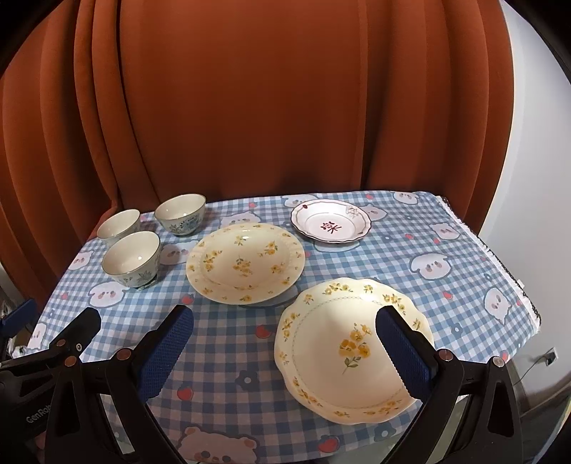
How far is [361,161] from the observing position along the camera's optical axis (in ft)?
1.849

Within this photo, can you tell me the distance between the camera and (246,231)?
43.1 cm

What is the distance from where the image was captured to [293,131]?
0.490 meters

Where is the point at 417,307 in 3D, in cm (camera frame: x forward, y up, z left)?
(30.7, -10.4, -22.1)

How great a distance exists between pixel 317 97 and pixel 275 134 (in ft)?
0.461

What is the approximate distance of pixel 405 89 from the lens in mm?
417

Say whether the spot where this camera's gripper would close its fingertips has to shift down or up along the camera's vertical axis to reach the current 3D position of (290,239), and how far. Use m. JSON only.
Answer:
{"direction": "up", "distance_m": 0.046}

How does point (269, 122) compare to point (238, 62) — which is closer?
point (238, 62)

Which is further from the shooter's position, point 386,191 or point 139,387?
point 386,191

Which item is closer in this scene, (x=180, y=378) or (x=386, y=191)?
(x=180, y=378)

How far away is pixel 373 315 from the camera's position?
29.3 centimetres

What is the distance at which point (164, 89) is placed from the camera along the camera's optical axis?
1.187 feet

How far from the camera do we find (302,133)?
19.53 inches

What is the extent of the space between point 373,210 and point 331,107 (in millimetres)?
291

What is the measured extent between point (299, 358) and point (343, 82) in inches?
22.07

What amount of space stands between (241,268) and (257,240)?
7.1 centimetres

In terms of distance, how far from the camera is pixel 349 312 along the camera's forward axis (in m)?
0.300

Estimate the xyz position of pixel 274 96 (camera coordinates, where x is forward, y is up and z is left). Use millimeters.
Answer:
(424, 342, 21)

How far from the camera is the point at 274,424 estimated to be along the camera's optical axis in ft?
0.613

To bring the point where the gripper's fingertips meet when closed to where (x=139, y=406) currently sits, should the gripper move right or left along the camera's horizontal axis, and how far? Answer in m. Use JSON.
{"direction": "left", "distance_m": 0.043}

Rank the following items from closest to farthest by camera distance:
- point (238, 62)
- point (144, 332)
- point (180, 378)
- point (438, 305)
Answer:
point (180, 378) < point (144, 332) < point (438, 305) < point (238, 62)

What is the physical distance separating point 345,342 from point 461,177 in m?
0.648

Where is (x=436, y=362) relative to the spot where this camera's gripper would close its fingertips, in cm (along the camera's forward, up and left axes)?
(-7.2, -0.7, -5.5)

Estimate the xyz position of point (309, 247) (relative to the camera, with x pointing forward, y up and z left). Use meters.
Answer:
(0.437, -0.005, -0.051)

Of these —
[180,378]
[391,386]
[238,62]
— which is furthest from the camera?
[238,62]

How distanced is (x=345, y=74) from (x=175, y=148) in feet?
1.492

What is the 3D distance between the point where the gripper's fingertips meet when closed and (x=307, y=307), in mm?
175
